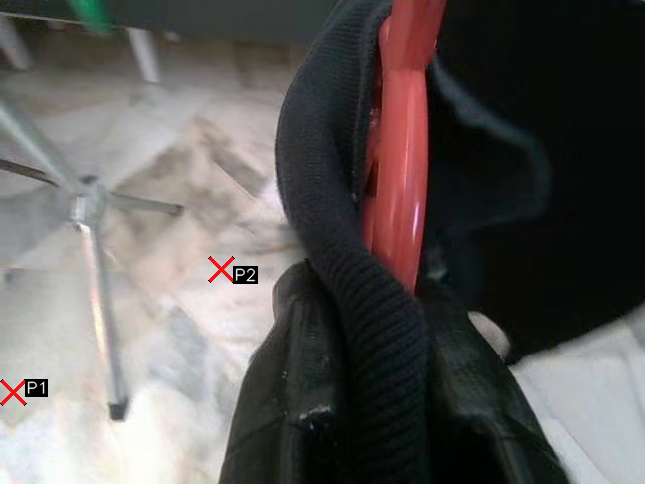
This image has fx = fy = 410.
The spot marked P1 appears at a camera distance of 0.720 m.
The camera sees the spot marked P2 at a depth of 0.868 m.
